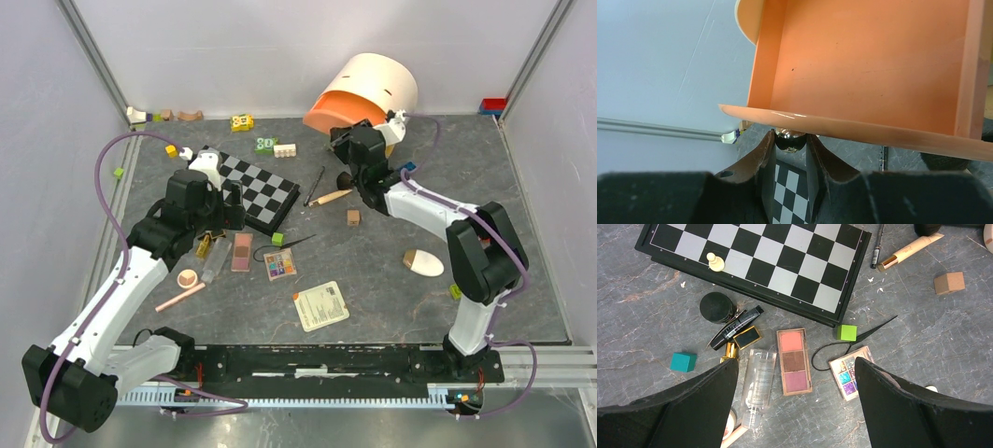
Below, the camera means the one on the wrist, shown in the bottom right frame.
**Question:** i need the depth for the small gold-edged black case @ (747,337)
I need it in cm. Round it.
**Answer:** 31 centimetres

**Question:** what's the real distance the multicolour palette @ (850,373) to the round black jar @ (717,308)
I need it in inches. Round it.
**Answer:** 9 inches

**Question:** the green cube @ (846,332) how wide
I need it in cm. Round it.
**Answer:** 3 centimetres

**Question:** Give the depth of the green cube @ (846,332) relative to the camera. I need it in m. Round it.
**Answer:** 0.32 metres

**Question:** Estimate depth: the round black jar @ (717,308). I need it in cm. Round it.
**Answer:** 29 centimetres

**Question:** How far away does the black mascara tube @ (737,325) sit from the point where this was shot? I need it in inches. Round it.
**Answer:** 12 inches

